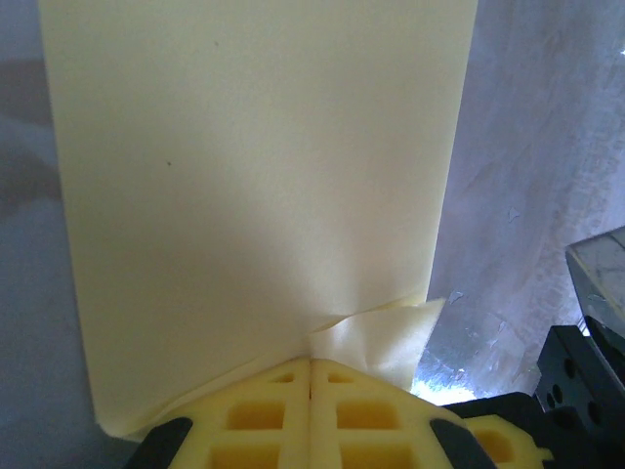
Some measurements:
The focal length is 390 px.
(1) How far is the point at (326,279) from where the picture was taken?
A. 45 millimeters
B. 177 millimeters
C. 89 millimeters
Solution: C. 89 millimeters
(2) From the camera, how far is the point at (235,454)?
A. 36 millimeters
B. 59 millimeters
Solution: B. 59 millimeters
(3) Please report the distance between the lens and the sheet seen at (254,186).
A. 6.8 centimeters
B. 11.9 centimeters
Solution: A. 6.8 centimeters
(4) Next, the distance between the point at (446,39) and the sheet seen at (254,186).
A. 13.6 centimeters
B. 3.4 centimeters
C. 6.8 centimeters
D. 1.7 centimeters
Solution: C. 6.8 centimeters
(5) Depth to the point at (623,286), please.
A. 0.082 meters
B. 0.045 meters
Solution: A. 0.082 meters
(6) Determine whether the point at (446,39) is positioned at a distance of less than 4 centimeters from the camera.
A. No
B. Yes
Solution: A. No
